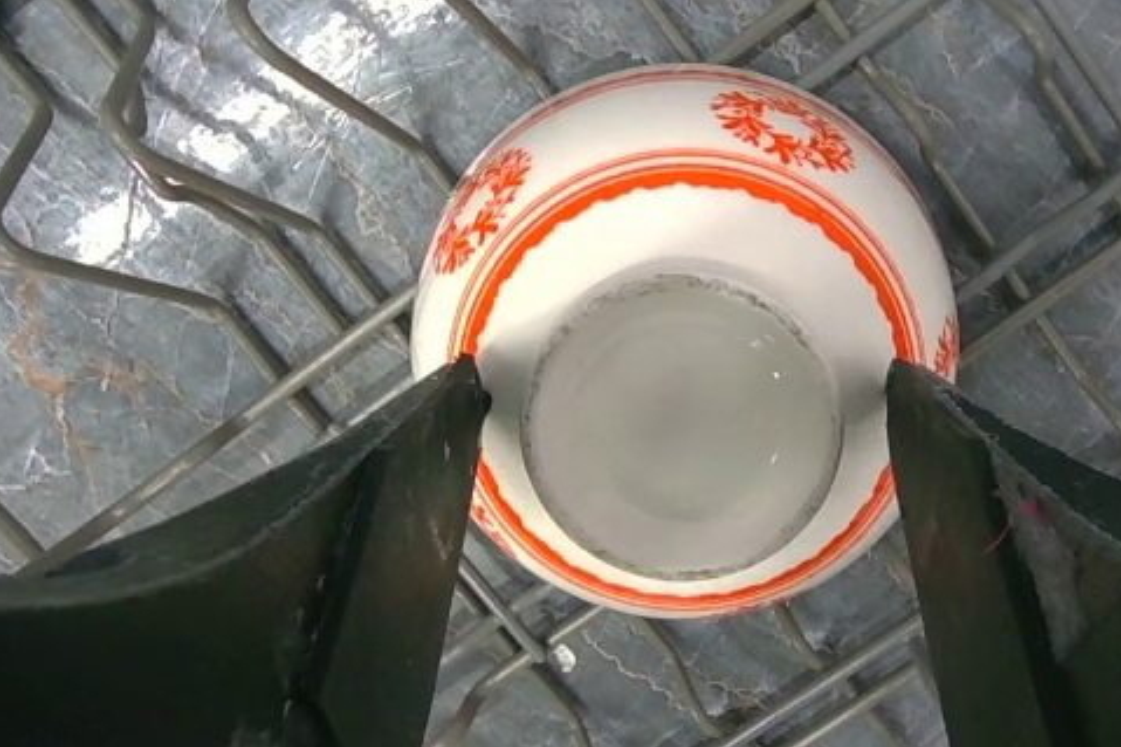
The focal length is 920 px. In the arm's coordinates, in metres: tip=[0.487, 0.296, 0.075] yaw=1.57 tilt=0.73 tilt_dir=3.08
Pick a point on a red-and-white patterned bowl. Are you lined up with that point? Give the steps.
Red-and-white patterned bowl: at (682, 265)
Spot straight below the gripper: (683, 389)
Error right in the image ≈ -0.001 m
Error up in the image ≈ 0.021 m
Image right, in the arm's axes = (cos(yaw), sin(yaw)) = (cos(1.57), sin(1.57)) = (0.001, 1.000)
Image up, in the arm's axes = (-sin(yaw), cos(yaw)) = (-1.000, 0.001)
Move = error right × image right + error up × image up = -0.001 × (0.001, 1.000) + 0.021 × (-1.000, 0.001) = (-0.021, -0.001) m
Target = tip + move = (0.487, 0.296) + (-0.021, -0.001) = (0.466, 0.295) m
Distance to move = √((-0.021)² + (-0.001)²) = 0.021 m
Lined up (within 0.02 m)? 0.021 ≥ 0.02, so no
